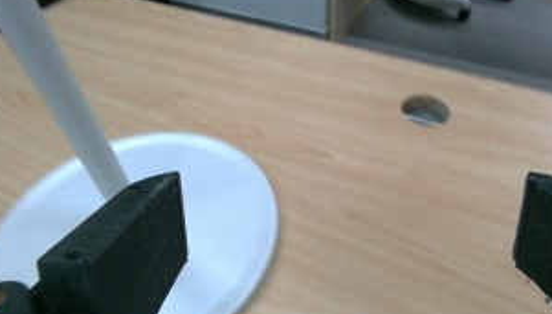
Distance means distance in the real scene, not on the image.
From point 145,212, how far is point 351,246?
234mm

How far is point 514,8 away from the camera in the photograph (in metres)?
1.81

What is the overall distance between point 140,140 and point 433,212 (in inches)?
10.45

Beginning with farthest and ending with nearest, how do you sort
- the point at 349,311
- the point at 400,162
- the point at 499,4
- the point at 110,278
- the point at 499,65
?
the point at 499,4, the point at 499,65, the point at 400,162, the point at 349,311, the point at 110,278

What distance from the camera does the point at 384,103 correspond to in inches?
16.10

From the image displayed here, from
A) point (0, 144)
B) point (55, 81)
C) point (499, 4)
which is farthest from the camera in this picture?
point (499, 4)

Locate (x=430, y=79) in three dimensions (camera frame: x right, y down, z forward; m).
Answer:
(0.173, -0.087, 0.434)

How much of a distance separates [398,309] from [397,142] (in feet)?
0.54

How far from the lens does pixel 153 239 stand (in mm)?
83

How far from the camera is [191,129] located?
40.0cm

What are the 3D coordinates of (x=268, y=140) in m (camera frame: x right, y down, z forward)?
(-0.006, -0.015, 0.381)

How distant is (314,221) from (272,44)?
10.78 inches

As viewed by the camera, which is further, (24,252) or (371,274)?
(24,252)

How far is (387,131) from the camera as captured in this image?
37.8 centimetres

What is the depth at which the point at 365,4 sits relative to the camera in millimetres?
1852

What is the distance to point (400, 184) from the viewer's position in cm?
33.0

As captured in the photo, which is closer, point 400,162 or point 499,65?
point 400,162

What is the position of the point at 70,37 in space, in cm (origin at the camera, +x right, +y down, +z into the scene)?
(-26.3, -15.4, 54.5)

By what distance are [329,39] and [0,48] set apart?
4.087 feet

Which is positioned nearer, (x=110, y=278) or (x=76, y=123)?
(x=110, y=278)

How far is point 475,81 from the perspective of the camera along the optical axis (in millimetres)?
427

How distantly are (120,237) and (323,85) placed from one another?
0.39 metres

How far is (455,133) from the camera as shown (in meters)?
0.37
